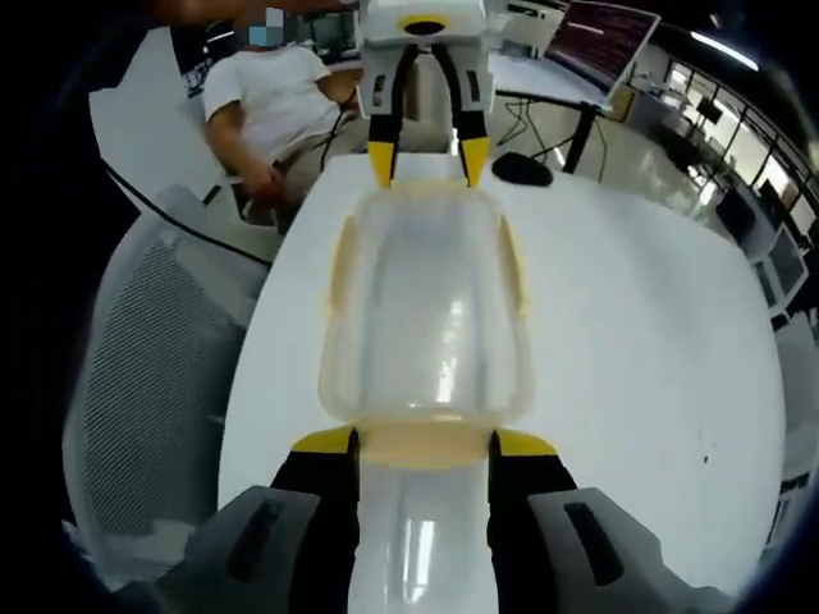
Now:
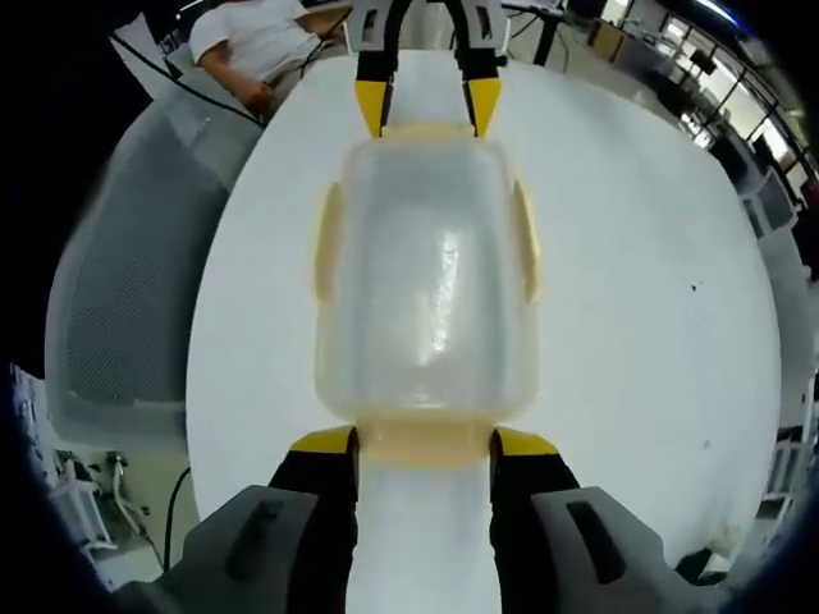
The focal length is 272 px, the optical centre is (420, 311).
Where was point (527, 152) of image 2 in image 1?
[574, 355]
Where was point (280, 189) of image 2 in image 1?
[294, 393]
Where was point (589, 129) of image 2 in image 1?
[636, 287]
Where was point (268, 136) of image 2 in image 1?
[273, 287]
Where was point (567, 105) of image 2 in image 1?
[615, 249]
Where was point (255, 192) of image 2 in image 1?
[264, 383]
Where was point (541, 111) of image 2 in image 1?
[591, 271]
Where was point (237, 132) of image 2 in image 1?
[236, 279]
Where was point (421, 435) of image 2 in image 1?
moved
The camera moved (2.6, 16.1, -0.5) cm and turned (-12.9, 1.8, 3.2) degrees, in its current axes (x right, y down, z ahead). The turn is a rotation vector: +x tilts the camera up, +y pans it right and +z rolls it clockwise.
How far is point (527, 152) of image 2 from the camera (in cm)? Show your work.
Match in image 1: (574, 355)
Lens distortion: too large to triangulate
Depth by eye ≈ 25.3 cm
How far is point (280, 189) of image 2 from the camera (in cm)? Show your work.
Match in image 1: (294, 393)
Lens distortion: too large to triangulate
Depth by eye ≈ 24.1 cm
